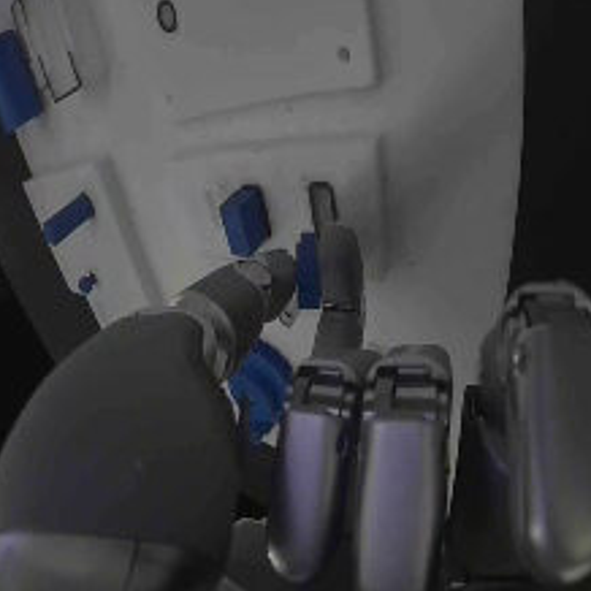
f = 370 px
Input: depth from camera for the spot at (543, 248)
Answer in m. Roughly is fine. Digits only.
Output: 0.12
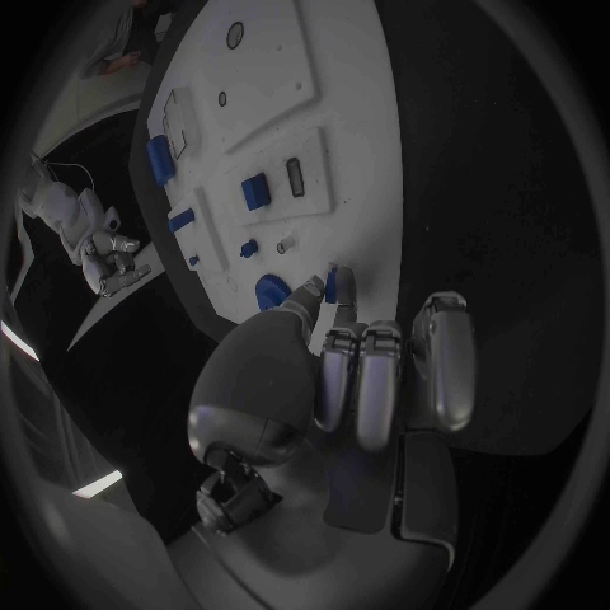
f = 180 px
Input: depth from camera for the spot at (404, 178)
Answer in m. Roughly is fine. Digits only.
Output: 0.09
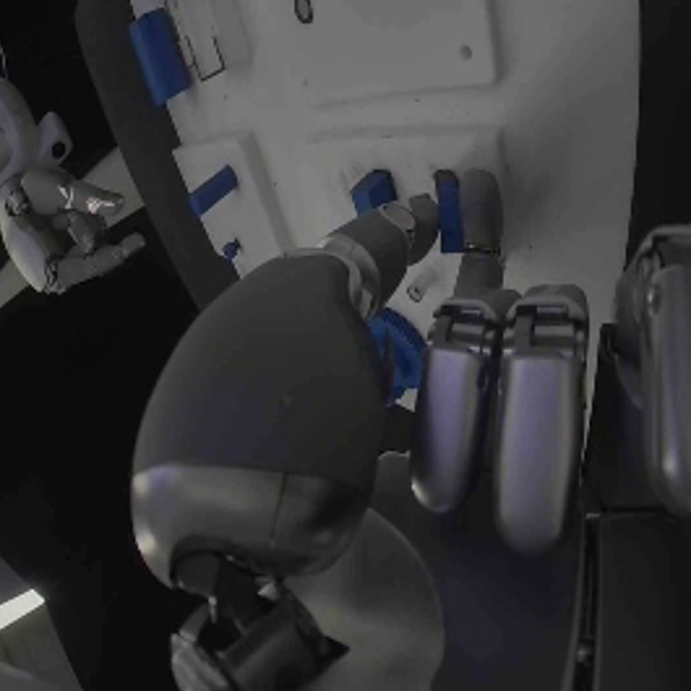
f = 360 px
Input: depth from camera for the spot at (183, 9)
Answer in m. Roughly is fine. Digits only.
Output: 0.17
